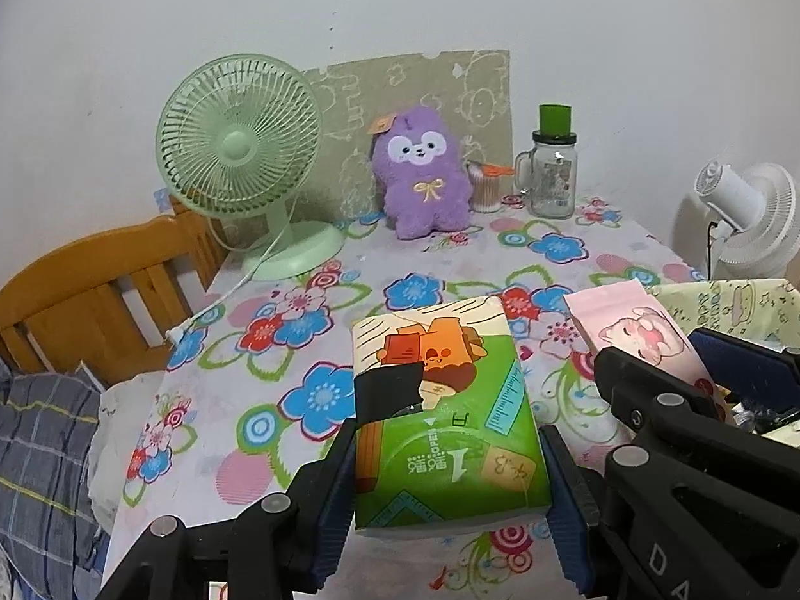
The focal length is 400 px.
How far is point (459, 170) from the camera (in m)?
0.583
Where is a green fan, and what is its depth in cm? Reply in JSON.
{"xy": [238, 132], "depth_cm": 36.2}
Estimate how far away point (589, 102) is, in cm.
63.4
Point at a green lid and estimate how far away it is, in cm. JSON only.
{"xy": [555, 118], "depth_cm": 52.3}
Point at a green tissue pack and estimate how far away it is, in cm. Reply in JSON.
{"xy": [448, 439], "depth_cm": 10.0}
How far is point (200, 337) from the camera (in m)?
0.434
